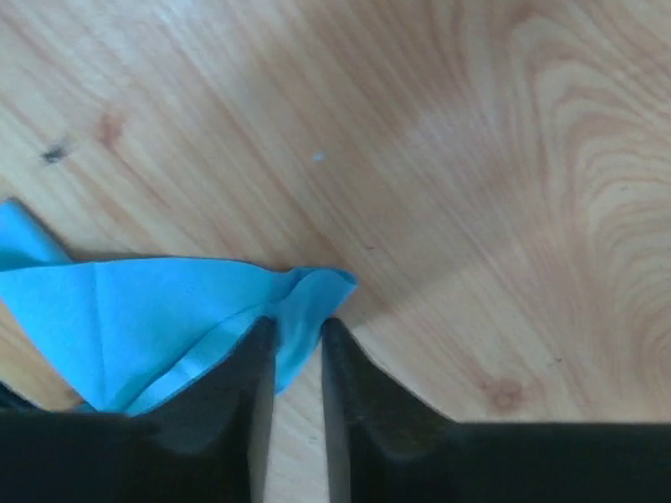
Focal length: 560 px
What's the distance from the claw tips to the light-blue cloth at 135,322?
about 4.3cm
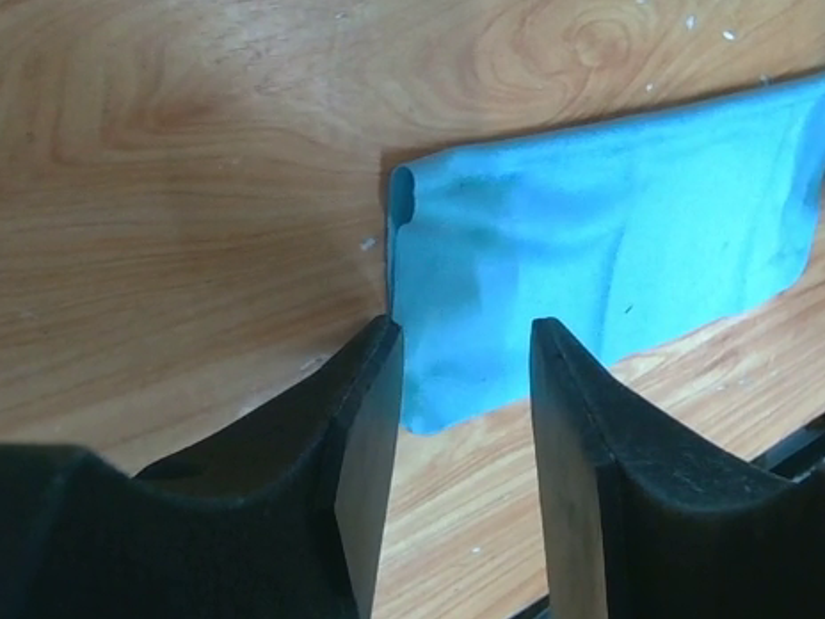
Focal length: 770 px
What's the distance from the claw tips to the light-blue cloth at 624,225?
about 5.0cm
